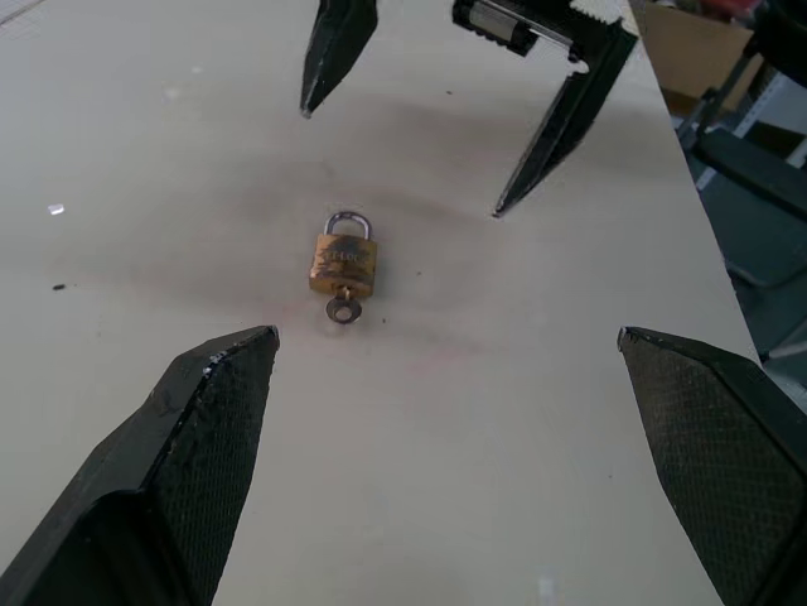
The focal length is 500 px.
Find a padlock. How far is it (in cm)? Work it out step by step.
Location: (343, 270)
Opposite edges: (314, 260), (373, 273)
Apparent size = sqrt((373 - 314)^2 + (273 - 260)^2) = 60 px
Physical size: about 2.2 cm
Depth = focal length * physical size / apparent size = 500 * 2.2 / 60 = 18.3 cm
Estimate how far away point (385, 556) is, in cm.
12.0
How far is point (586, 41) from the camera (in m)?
0.17
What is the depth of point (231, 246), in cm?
18.4
